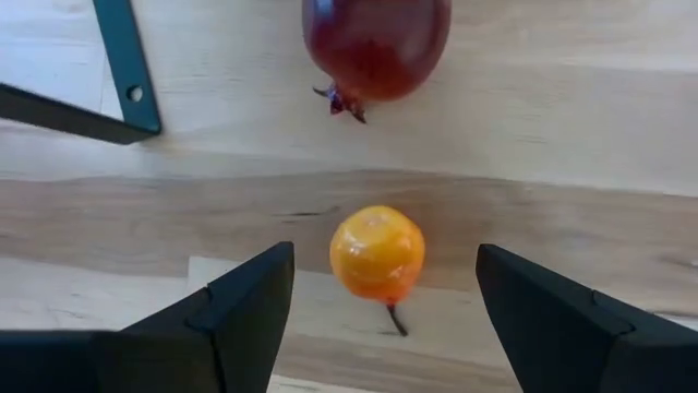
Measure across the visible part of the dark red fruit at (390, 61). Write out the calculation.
Physical span ≈ 3.8 cm
Edge pixels: (314, 61), (437, 61)
Span in the image = 437 − 314 = 123 px
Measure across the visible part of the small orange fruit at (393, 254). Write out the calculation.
Physical span ≈ 3.0 cm
Edge pixels: (359, 296), (417, 227)
Span in the image = √((417 − 359)² + (296 − 227)²) = 90 px
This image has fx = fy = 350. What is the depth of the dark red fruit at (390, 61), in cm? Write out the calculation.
Depth = focal length × physical span / span in the image = 350 × 3.8 / 123 = 10.8 cm
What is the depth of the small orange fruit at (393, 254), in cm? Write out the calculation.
Depth = focal length × physical span / span in the image = 350 × 3.0 / 90 = 11.7 cm
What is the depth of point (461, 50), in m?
0.135
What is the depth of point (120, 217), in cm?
15.3
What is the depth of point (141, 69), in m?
0.149
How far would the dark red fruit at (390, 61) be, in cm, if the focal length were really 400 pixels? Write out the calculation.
Depth = focal length × physical span / span in the image = 400 × 3.8 / 123 = 12.4 cm
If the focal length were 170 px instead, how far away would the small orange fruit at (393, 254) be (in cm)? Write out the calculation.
Depth = focal length × physical span / span in the image = 170 × 3.0 / 90 = 5.7 cm
